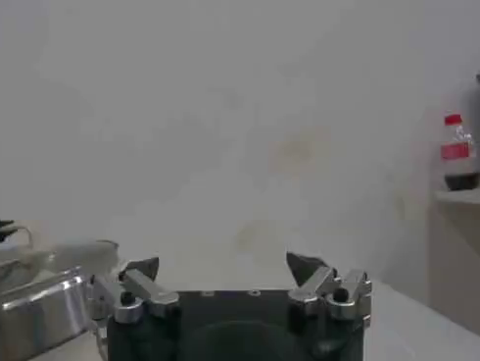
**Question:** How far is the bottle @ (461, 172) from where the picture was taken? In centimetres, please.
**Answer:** ~70 centimetres

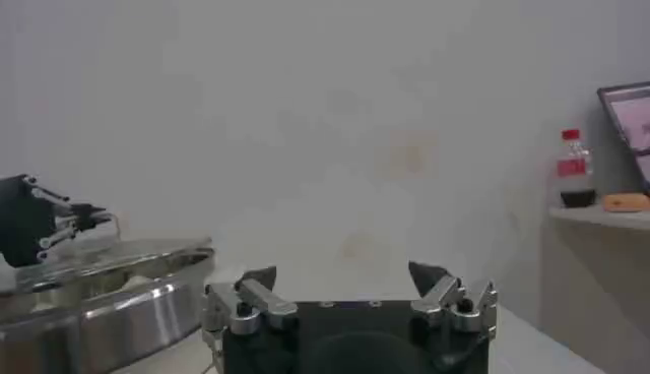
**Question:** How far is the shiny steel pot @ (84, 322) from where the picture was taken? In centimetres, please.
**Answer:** ~31 centimetres

